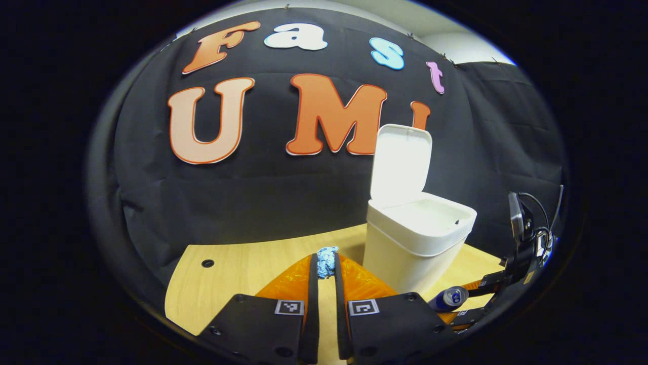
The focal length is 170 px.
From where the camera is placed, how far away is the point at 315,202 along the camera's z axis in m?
0.58

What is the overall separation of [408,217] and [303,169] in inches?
14.63

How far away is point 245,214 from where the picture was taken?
0.51 m

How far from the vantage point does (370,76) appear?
0.48 m

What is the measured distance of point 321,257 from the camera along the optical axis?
129mm

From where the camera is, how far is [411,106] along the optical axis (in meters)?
0.58

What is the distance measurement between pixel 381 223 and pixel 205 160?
53.3 centimetres

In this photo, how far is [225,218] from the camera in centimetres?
49.0

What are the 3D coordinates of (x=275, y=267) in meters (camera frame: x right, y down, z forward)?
(-0.156, 0.299, 0.445)

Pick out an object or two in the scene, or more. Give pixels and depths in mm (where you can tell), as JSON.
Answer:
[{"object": "can", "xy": [450, 298]}, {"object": "white bin", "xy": [415, 243], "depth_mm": 226}]

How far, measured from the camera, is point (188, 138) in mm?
361

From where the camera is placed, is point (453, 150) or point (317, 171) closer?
point (317, 171)

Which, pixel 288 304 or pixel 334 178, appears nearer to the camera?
pixel 288 304

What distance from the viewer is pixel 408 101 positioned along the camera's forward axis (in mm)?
563

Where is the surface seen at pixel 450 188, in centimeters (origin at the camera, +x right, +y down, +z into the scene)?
(87.6, 1.7, 86.9)

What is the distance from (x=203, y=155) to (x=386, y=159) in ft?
1.72

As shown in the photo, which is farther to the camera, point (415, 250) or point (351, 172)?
point (351, 172)

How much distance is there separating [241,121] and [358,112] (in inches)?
15.50
